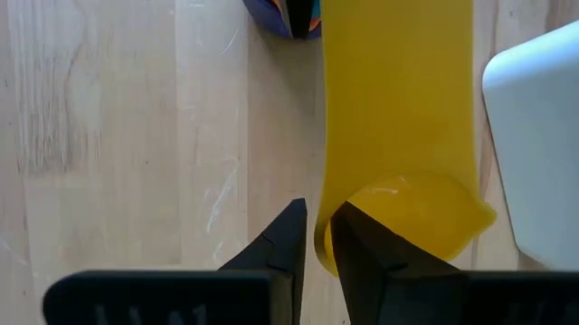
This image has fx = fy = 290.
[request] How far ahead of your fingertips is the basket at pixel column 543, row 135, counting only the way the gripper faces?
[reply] about 9.0 cm
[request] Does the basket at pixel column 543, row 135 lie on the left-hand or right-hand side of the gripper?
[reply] right
